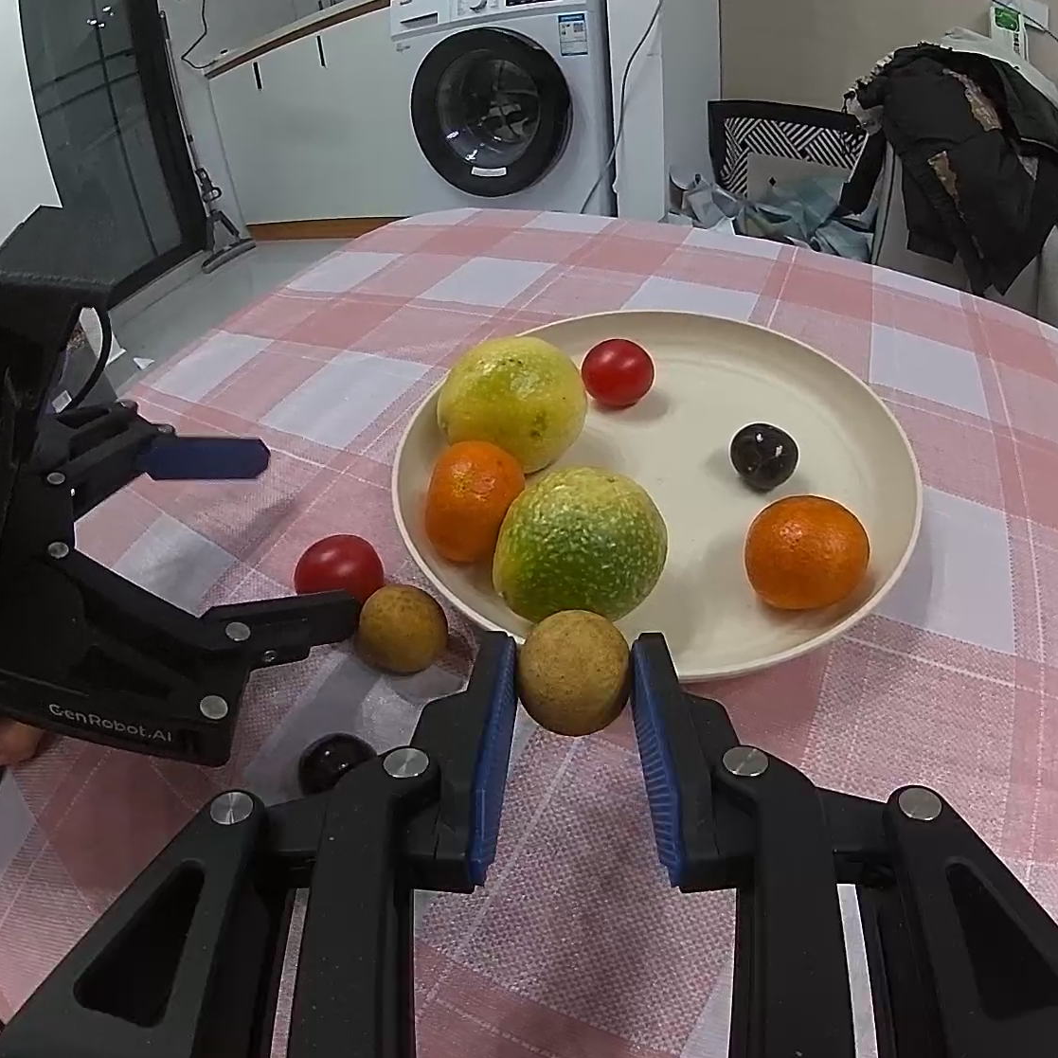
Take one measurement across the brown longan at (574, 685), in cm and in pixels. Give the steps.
Physical span ~ 2.7 cm
Opposite edges: (574, 610), (574, 737)
Span in pixels = 737 - 610 = 127 px
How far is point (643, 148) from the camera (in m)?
1.283
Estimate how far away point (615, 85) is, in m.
1.189
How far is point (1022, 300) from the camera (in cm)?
100.3
